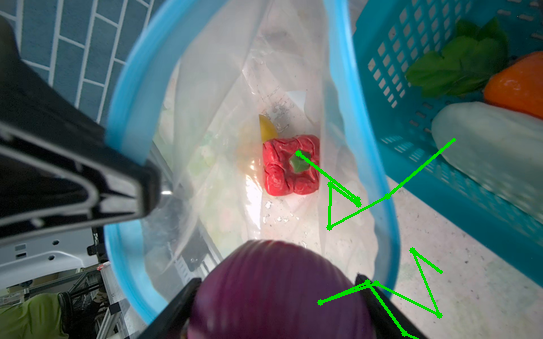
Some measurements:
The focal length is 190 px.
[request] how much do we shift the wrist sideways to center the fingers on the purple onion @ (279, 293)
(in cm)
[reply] right: 0.2 centimetres
